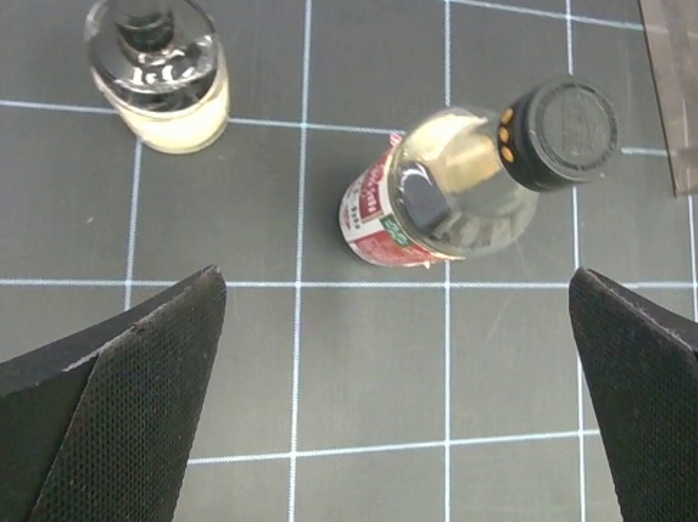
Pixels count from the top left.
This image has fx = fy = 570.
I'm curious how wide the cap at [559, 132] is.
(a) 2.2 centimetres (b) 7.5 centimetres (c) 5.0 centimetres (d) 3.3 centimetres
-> (d) 3.3 centimetres
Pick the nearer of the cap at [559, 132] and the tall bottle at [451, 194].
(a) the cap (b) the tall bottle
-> (a) the cap
